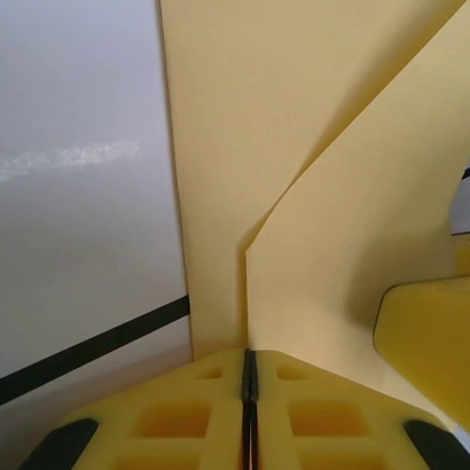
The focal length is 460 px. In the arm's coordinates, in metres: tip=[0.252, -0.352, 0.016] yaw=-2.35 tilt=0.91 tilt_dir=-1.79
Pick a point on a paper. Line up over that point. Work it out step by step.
Paper: pixel (334, 83)
Spot straight below the gripper: (225, 361)
Error right in the image ≈ 0.023 m
Error up in the image ≈ 0.062 m
Image right, in the arm's axes = (cos(yaw), sin(yaw)) = (cos(-2.35), sin(-2.35)) = (-0.703, -0.711)
Image up, in the arm's axes = (-sin(yaw), cos(yaw)) = (0.711, -0.703)
Move = error right * image right + error up * image up = 0.023 * (-0.703, -0.711) + 0.062 * (0.711, -0.703) = (0.028, -0.060) m
New position = tip + move = (0.252, -0.352) + (0.028, -0.060) = (0.280, -0.412) m
Distance to move = sqrt(0.028^2 + (-0.060)^2) = 0.066 m
Lined up to begin with (within 0.02 m)? 0.066 >= 0.02, so no
